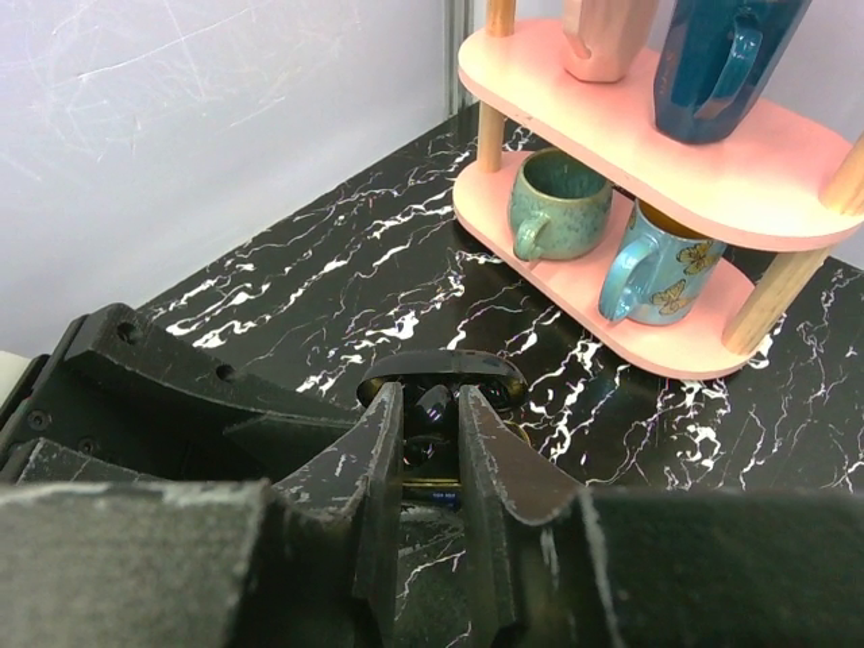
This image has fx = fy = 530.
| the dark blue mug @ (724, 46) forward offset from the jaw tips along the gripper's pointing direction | 11.0 inches |
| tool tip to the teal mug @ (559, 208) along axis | 13.1 inches |
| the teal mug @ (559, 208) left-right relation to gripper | right |
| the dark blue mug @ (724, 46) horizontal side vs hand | right |
